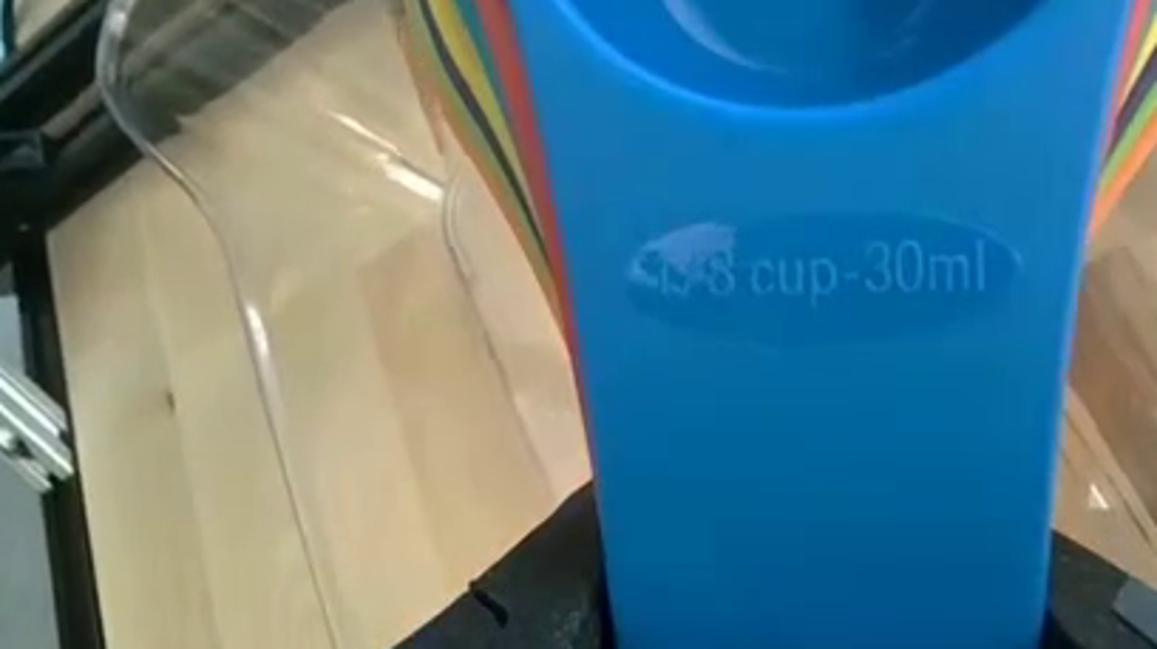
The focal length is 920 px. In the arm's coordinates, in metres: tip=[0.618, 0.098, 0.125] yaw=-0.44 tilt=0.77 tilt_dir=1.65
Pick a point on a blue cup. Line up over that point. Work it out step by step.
Blue cup: pixel (826, 378)
Where the gripper would land: (778, 509)
Error right in the picture ≈ 0.019 m
Error up in the picture ≈ 0.004 m
Picture right, in the arm's axes = (cos(yaw), sin(yaw)) = (cos(-0.44), sin(-0.44)) = (0.905, -0.426)
Picture up, in the arm's axes = (-sin(yaw), cos(yaw)) = (0.426, 0.905)
Move = error right * picture right + error up * picture up = 0.019 * (0.905, -0.426) + 0.004 * (0.426, 0.905) = (0.019, -0.004) m
New position = tip + move = (0.618, 0.098) + (0.019, -0.004) = (0.637, 0.094) m
Distance to move = sqrt(0.019^2 + (-0.004)^2) = 0.019 m
Lined up already (within 0.02 m)? 0.019 < 0.02, so yes
